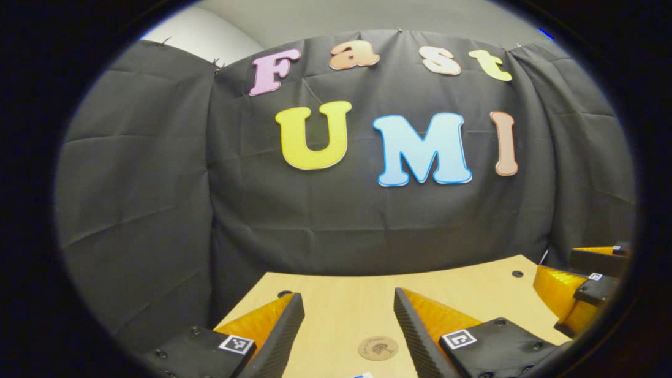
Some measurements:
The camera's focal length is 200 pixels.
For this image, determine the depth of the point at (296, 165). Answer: ~94.4 centimetres
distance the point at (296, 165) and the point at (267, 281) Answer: ~63.7 centimetres
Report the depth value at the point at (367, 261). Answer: ~88.1 centimetres
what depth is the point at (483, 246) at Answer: ~77.4 centimetres
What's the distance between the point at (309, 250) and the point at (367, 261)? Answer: ~29.8 centimetres
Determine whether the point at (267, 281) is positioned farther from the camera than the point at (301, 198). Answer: No
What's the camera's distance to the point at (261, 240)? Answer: ~95.2 centimetres
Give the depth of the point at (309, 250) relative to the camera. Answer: ~92.5 centimetres
